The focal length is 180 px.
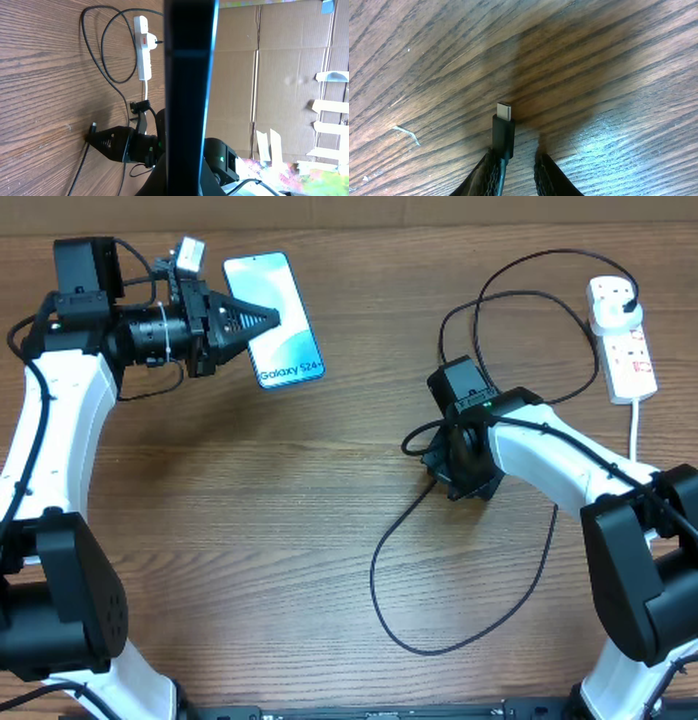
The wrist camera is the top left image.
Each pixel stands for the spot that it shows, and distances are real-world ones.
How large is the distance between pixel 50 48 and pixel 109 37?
166mm

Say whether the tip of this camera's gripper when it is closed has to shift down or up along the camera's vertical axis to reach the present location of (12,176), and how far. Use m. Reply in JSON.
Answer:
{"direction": "down", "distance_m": 0.074}

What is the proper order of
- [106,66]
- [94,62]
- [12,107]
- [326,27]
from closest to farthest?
[12,107] → [94,62] → [106,66] → [326,27]

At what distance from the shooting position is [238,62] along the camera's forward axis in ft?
3.028

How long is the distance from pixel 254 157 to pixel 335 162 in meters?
0.381

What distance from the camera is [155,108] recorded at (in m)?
0.743

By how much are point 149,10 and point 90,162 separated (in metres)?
0.528

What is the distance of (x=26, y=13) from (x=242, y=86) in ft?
2.953

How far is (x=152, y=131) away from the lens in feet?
2.300

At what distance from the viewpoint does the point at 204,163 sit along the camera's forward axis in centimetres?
7.8

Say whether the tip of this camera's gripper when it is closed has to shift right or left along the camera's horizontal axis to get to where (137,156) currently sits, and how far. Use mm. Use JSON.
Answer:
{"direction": "left", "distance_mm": 72}

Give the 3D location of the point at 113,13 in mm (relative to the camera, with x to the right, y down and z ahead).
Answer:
(-157, -216, 450)

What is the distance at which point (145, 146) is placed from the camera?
0.341 meters

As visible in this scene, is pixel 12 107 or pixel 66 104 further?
pixel 66 104

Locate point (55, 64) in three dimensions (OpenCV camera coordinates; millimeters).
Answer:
(-202, -58, 299)

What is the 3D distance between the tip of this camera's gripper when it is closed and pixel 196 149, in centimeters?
4.7

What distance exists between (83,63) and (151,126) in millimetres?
391

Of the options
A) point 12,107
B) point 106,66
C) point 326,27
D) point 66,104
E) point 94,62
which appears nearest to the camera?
point 12,107

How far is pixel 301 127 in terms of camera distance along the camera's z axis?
35.95 inches

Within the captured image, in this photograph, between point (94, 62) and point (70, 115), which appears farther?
point (94, 62)

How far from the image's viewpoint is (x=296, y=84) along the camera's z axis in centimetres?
87.8

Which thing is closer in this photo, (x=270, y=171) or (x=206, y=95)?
(x=206, y=95)

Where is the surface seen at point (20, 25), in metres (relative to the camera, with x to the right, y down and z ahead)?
(-0.217, -0.102, 0.246)

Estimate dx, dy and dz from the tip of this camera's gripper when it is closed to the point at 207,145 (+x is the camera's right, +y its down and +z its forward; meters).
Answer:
(0.061, 0.056, 0.239)

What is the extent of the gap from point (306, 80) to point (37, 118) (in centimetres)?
104.7

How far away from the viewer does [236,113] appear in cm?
98.6

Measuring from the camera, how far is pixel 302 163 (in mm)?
950
